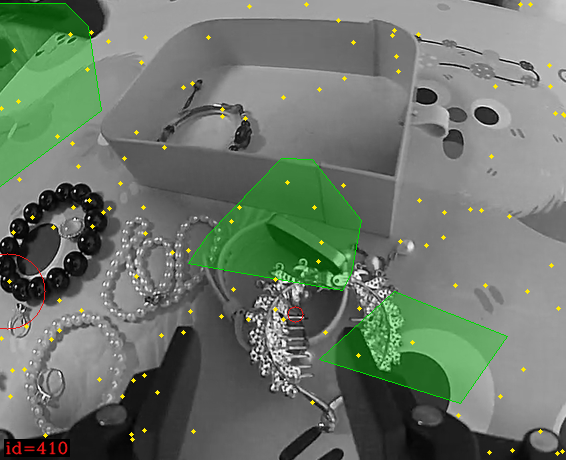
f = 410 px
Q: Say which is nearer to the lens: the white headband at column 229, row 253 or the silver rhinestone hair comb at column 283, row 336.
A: silver rhinestone hair comb
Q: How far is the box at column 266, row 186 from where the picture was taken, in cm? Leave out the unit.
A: 20.8
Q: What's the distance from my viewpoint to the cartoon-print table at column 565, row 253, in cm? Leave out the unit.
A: 18.5
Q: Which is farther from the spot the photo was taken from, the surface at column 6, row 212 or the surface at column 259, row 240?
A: surface at column 6, row 212
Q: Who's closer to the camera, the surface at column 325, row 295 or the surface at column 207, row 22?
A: surface at column 325, row 295
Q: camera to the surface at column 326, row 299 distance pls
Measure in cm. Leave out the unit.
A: 19.4
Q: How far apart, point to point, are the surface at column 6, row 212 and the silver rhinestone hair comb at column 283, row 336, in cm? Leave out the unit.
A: 25.0
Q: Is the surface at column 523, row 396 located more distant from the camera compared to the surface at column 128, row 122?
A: no
